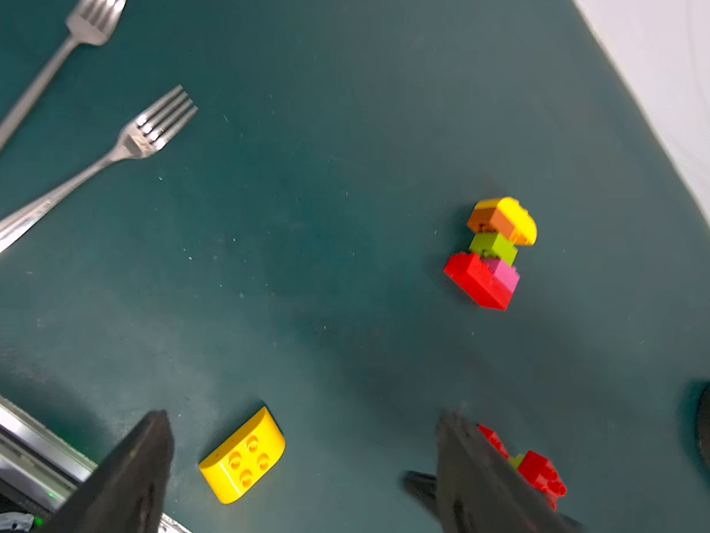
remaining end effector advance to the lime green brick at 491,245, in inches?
~10.5 in.
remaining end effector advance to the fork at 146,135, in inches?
~9.0 in.
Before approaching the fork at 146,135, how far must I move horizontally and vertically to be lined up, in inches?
4.9 in left and 0.3 in up.
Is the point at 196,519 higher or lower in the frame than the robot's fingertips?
Lower.
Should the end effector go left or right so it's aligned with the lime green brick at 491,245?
Right.
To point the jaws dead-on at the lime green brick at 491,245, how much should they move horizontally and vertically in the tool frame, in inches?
7.2 in right and 4.2 in down.
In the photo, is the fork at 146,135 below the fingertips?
No.
